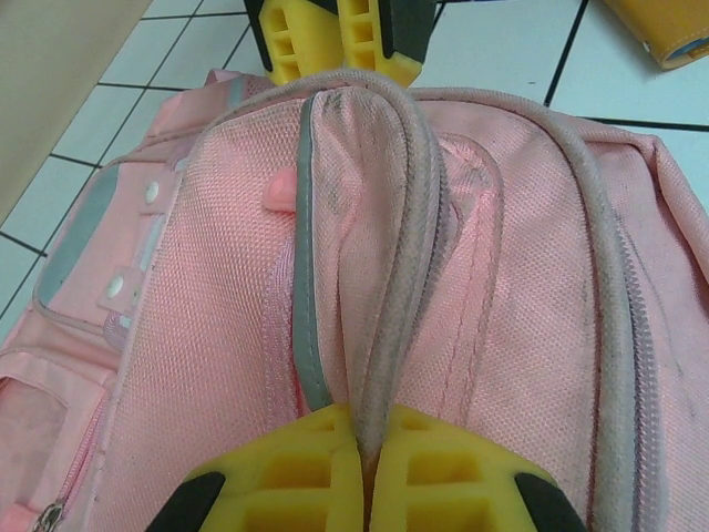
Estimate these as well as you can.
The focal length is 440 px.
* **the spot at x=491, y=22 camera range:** 0.30 m
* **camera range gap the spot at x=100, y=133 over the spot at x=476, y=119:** 0.33 m
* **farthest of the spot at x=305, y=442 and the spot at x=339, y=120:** the spot at x=339, y=120
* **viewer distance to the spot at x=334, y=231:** 0.12 m
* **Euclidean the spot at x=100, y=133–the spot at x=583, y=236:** 0.50 m
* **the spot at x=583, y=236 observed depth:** 0.10 m
